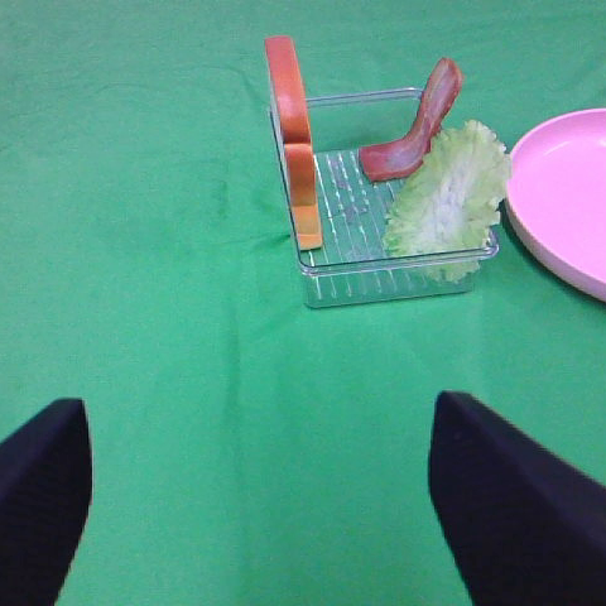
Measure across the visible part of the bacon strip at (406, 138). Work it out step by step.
True span: about 10.7 cm
Opposite edges: (370, 179), (462, 76)
Span in pixels = sqrt((462 - 370)^2 + (179 - 76)^2) = 138 px
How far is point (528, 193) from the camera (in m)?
0.499
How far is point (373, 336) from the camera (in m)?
0.429
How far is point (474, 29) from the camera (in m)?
0.682
